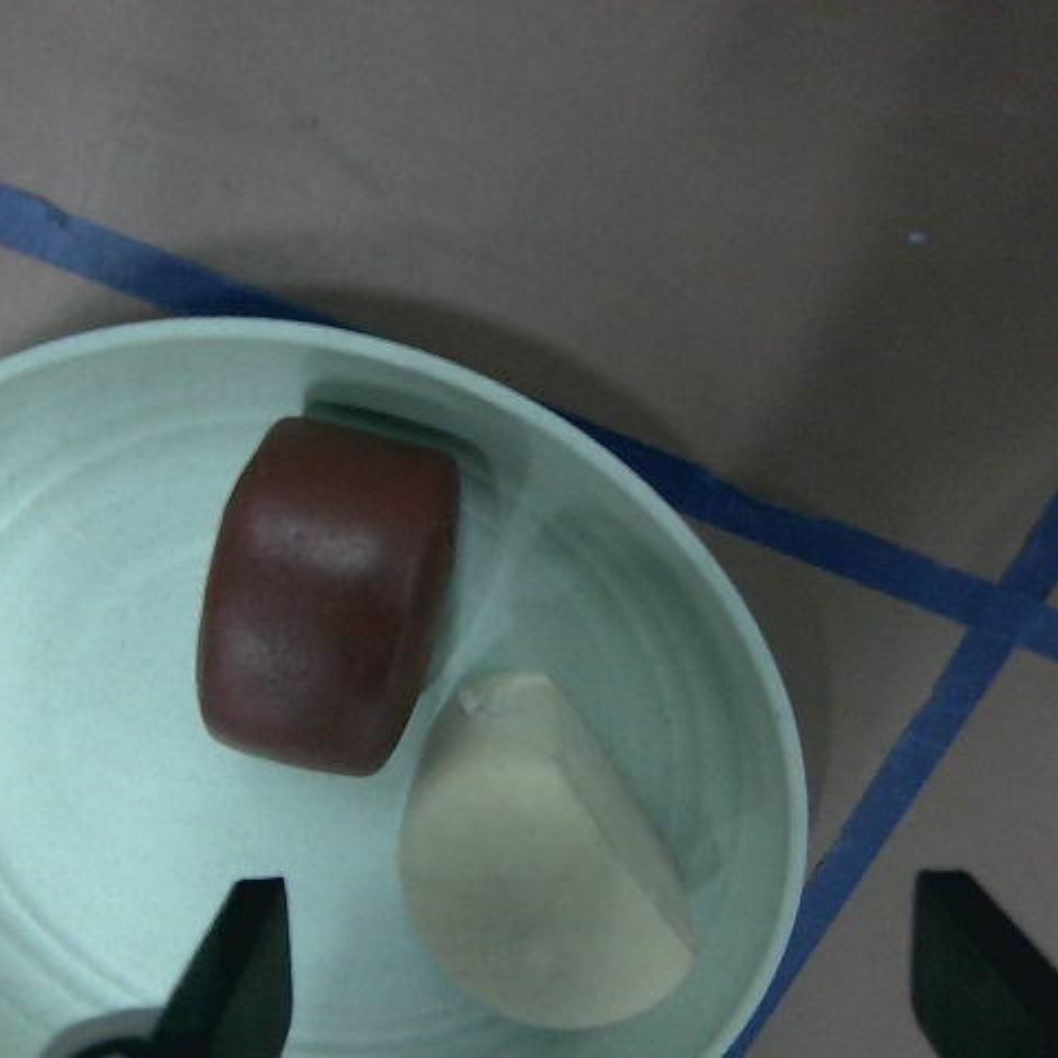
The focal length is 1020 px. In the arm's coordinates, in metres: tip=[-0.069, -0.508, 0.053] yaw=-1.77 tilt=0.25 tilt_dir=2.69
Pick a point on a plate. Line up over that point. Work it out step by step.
Plate: pixel (31, 827)
Going straight down, the gripper lands at: (593, 834)
Error right in the picture ≈ -0.121 m
Error up in the picture ≈ -0.026 m
Picture right, in the arm's axes = (cos(yaw), sin(yaw)) = (cos(-1.77), sin(-1.77)) = (-0.198, -0.980)
Picture up, in the arm's axes = (-sin(yaw), cos(yaw)) = (0.980, -0.198)
Move = error right · picture right + error up · picture up = -0.121 · (-0.198, -0.980) + (-0.026) · (0.980, -0.198) = (-0.002, 0.124) m
Target = tip + move = (-0.069, -0.508) + (-0.002, 0.124) = (-0.071, -0.384) m
Distance to move = √((-0.002)² + 0.124²) = 0.124 m
Already lined up (within 0.02 m)? 0.124 ≥ 0.02, so no
